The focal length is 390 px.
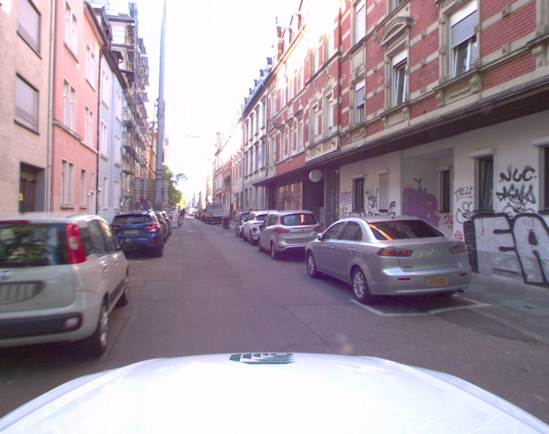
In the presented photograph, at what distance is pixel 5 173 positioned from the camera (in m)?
11.0

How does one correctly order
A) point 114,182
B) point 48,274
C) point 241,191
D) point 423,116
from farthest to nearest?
point 241,191
point 114,182
point 423,116
point 48,274

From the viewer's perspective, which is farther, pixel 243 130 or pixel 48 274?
pixel 243 130

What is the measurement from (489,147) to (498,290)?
3303 millimetres

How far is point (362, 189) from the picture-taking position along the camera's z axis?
15.6m

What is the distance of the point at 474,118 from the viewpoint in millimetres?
8419

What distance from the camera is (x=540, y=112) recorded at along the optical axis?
310 inches

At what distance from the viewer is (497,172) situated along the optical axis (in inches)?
352

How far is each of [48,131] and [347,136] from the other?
11.9 m

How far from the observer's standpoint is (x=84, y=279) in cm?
378

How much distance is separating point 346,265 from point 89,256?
4841mm

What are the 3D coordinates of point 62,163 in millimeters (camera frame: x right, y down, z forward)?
(-9215, -2281, 16261)

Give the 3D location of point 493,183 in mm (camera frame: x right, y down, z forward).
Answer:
(4919, -756, 9022)

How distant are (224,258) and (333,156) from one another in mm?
8053

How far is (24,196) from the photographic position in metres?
13.2

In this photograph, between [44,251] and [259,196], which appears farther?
[259,196]

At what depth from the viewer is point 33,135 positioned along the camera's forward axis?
42.8ft

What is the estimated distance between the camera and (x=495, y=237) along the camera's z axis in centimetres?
897

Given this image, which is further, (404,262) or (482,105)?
(482,105)

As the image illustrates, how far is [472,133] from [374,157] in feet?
16.1

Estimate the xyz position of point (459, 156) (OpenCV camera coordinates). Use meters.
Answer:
(4.67, -1.53, 10.10)

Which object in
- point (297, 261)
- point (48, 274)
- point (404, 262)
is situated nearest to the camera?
point (48, 274)

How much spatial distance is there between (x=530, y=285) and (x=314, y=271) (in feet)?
14.2
